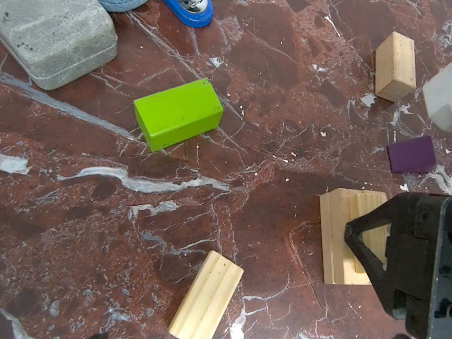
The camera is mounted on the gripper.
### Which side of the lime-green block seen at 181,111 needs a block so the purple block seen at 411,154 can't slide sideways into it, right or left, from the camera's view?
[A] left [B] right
[B]

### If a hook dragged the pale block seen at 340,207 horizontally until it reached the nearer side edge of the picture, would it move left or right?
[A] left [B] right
[B]

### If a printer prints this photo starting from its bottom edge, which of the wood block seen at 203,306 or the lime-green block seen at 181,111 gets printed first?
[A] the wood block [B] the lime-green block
[A]

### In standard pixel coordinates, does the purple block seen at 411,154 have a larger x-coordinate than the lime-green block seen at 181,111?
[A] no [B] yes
[B]

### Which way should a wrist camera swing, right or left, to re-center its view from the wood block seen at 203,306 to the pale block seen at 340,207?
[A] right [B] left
[A]

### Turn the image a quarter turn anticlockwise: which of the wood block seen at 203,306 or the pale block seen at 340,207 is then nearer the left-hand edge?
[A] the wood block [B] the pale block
[B]

